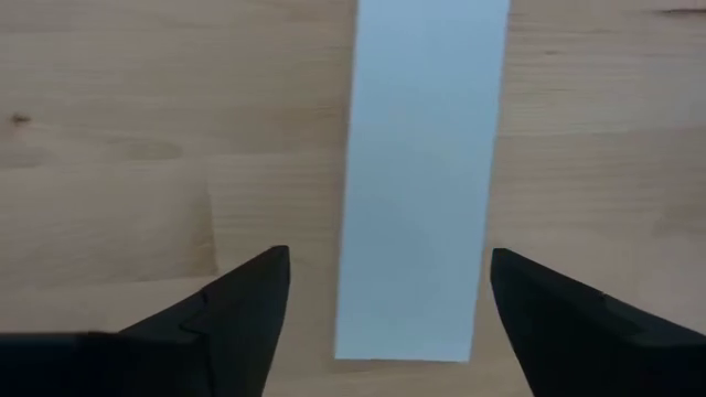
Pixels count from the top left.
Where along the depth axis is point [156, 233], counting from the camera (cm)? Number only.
13
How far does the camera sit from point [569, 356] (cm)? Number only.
7
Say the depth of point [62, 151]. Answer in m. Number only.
0.12
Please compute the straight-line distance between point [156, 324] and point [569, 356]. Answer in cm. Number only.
8
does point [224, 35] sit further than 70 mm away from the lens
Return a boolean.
True
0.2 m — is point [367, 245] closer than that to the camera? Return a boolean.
True
